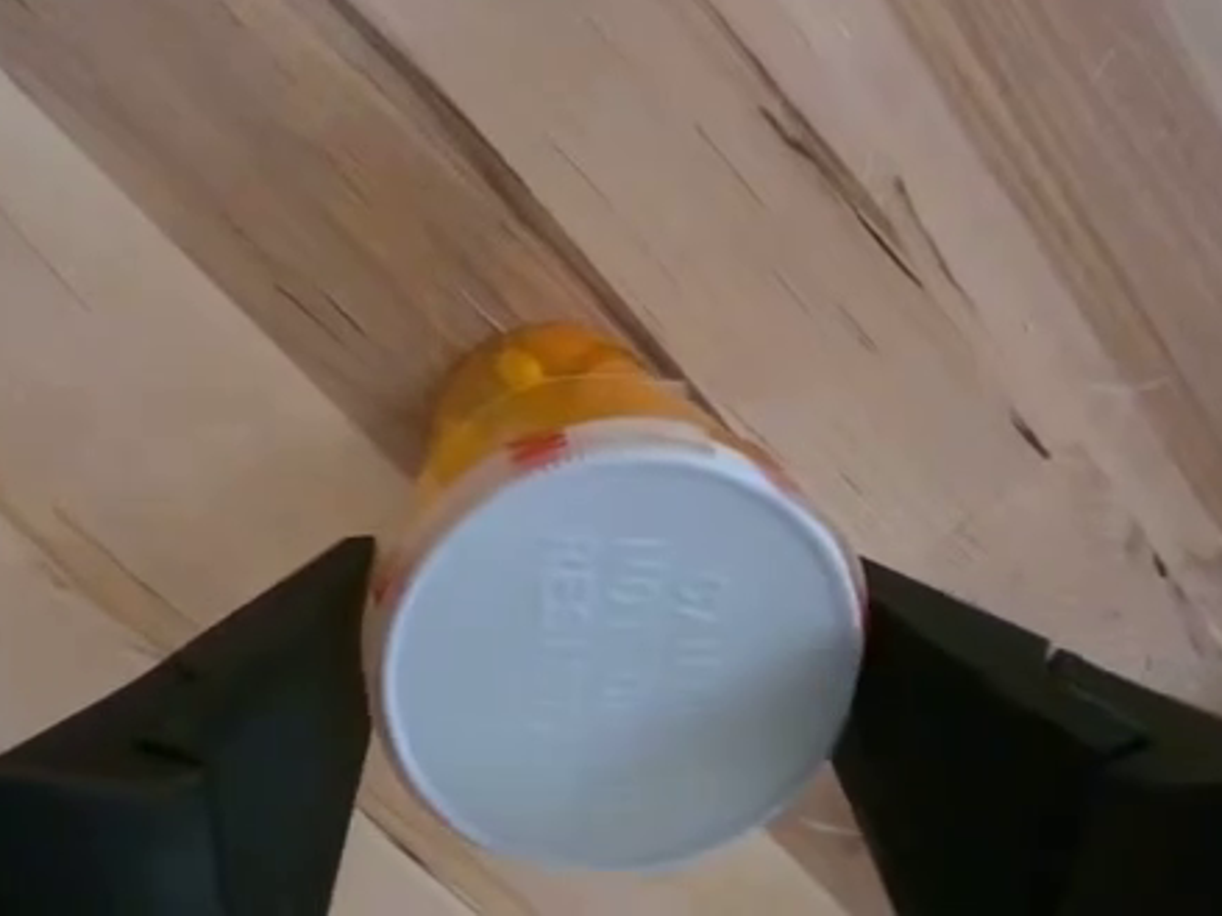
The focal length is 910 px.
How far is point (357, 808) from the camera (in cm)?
16.6
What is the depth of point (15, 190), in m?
0.13
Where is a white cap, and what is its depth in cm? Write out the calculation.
Pixel: (619, 655)
Opposite edges: (392, 600), (851, 692)
Apparent size = √((851 - 392)² + (692 - 600)²) = 468 px
True size ≈ 4.4 cm
Distance from the camera = focal length × true size / apparent size = 910 × 4.4 / 468 = 8.6 cm
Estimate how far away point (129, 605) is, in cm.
15.0
